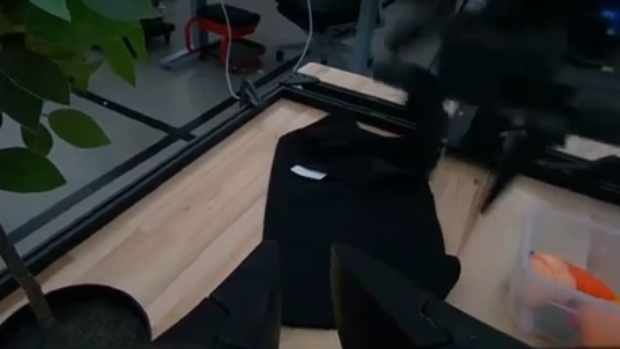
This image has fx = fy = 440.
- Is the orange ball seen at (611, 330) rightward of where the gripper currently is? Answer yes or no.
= Yes
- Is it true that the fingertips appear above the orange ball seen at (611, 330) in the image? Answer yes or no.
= Yes
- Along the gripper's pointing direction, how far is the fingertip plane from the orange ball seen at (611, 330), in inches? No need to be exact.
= 9
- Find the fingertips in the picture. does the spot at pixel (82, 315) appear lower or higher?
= Lower
